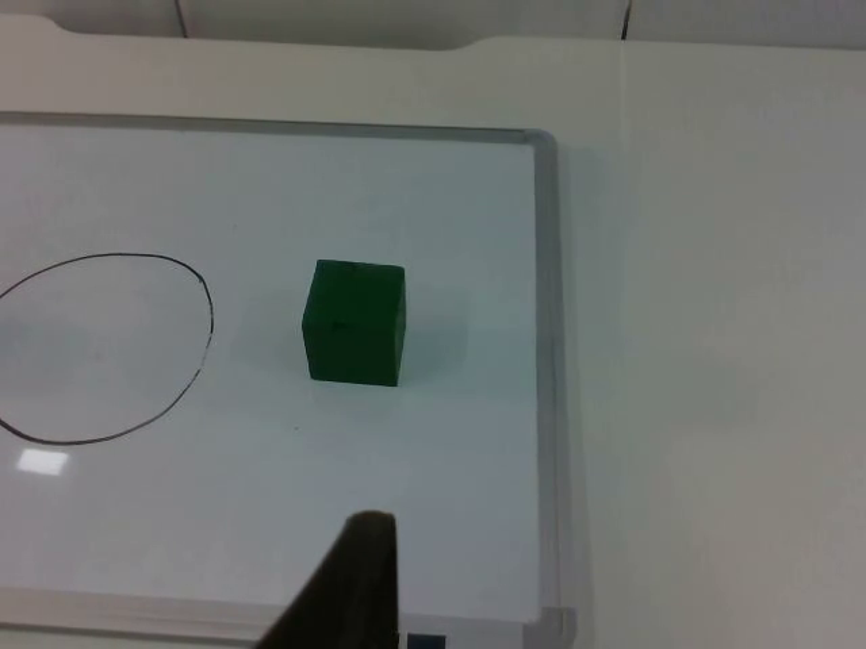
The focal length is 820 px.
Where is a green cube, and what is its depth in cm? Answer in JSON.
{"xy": [355, 322], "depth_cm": 42.9}
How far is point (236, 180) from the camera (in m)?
0.59
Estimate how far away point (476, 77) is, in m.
0.68
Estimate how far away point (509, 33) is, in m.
0.73
